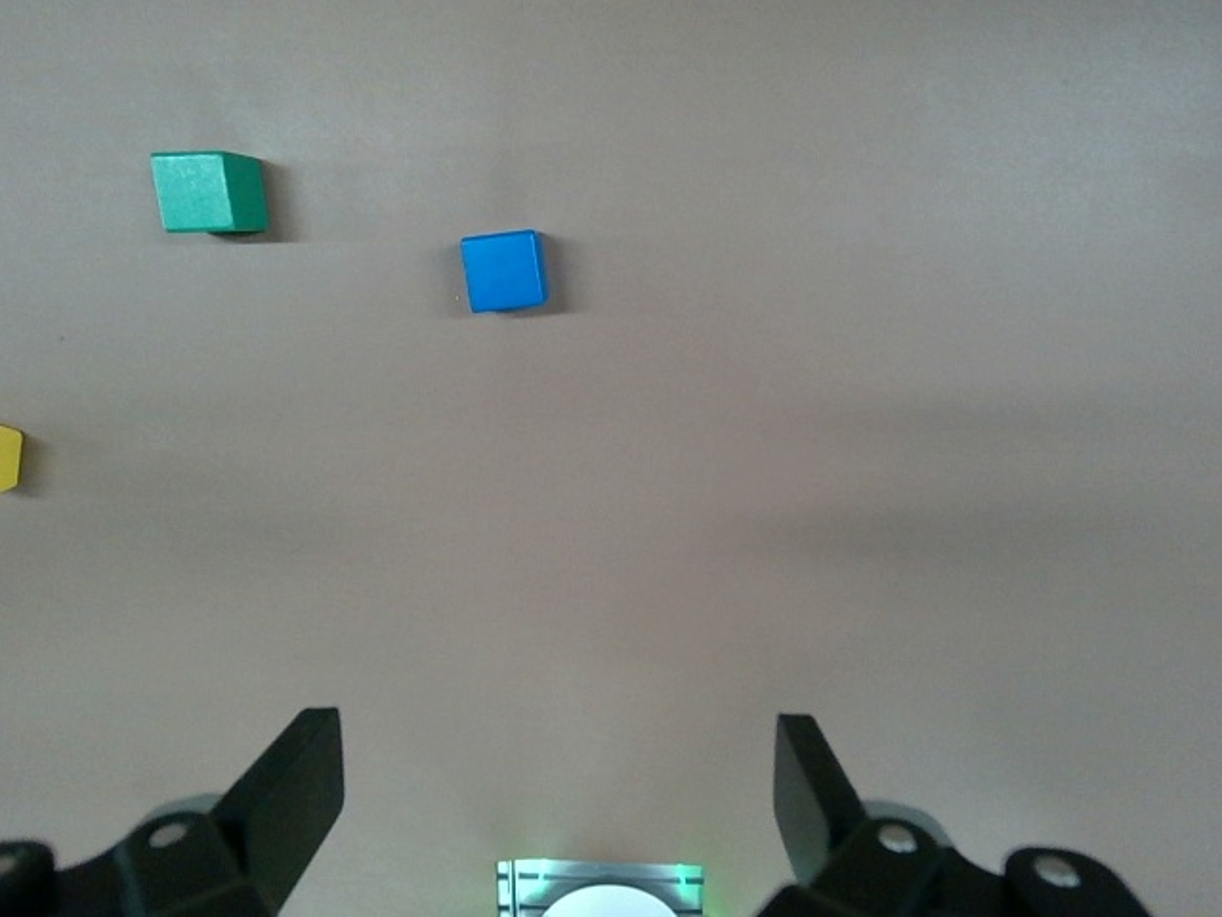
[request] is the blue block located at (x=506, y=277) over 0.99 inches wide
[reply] yes
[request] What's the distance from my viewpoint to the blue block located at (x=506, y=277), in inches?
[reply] approx. 19.6 inches
